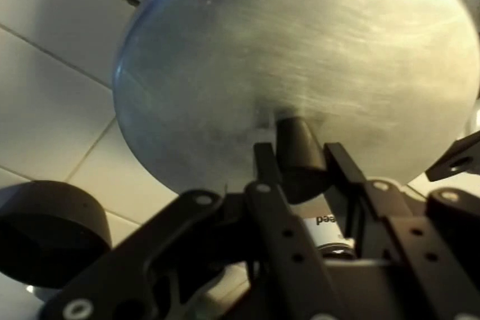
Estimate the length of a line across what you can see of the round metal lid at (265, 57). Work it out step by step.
True size ≈ 13.8 cm
Opposite edges: (116, 65), (479, 47)
Size in the image = √((479 - 116)² + (65 - 47)²) = 363 px
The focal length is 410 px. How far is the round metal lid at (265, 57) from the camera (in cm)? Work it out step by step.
Distance = focal length · true size / size in the image = 410 · 13.8 / 363 = 15.6 cm
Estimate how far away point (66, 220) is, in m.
0.327
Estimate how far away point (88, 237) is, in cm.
34.1
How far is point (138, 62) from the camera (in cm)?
15.9
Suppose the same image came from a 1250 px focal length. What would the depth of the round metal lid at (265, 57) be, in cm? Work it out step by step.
Distance = focal length · true size / size in the image = 1250 · 13.8 / 363 = 47.5 cm
